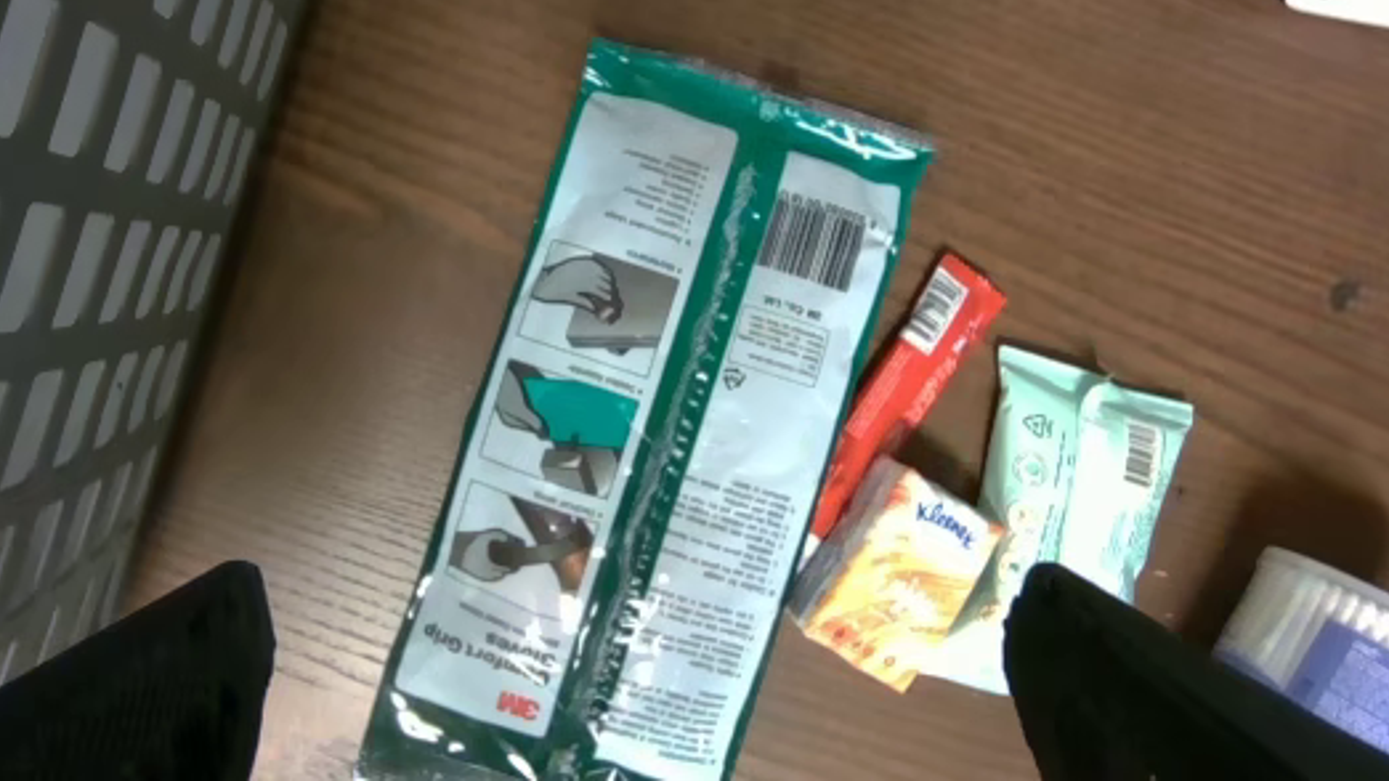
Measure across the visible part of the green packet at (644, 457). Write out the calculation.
Real span ~ 13.1 cm
Edges: (476, 403), (810, 511)
Apparent span = sqrt((810 - 476)**2 + (511 - 403)**2) = 351 px
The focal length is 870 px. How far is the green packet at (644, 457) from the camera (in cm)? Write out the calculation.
Distance from the camera = focal length * real span / apparent span = 870 * 13.1 / 351 = 32.5 cm
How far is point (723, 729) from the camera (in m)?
0.33
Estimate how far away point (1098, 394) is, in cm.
34.1
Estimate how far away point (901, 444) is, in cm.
34.3
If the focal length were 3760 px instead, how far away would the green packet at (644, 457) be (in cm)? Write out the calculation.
Distance from the camera = focal length * real span / apparent span = 3760 * 13.1 / 351 = 140.3 cm
